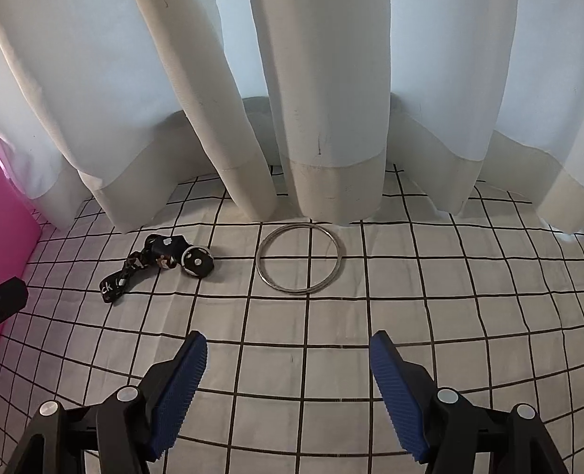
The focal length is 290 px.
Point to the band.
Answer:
(166, 248)

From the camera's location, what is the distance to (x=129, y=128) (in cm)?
25.9

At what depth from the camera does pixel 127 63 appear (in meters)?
0.22

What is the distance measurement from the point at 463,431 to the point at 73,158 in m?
0.33

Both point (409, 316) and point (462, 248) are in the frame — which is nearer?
point (409, 316)

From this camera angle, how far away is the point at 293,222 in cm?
27.3

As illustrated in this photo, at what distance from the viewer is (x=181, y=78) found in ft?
0.55

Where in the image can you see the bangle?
(300,260)

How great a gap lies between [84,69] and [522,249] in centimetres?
46.1

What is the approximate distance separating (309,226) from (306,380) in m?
0.14

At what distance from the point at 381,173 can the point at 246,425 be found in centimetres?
22.1

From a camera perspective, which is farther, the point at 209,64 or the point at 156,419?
the point at 209,64

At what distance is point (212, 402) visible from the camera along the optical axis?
0.575 ft

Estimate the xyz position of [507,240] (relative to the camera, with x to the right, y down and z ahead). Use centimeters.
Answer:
(21.5, -0.3, 23.4)

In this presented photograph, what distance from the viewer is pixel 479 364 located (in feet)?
0.55

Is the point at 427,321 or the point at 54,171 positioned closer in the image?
the point at 427,321

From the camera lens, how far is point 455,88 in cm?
17.7

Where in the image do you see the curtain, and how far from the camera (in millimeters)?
(325,89), 164 millimeters

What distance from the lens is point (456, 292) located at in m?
0.21

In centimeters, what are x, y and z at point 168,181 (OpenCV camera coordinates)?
(-14.7, -7.0, 32.3)
